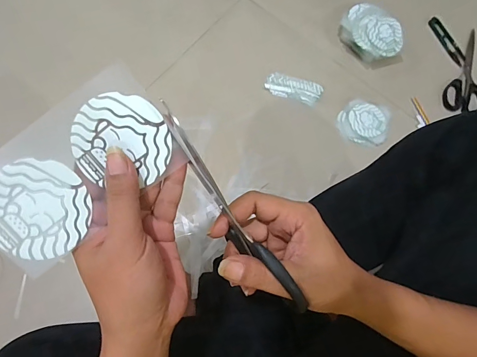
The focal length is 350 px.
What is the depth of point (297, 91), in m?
0.689
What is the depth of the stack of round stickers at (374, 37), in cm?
70.2
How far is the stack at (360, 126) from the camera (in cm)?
67.6
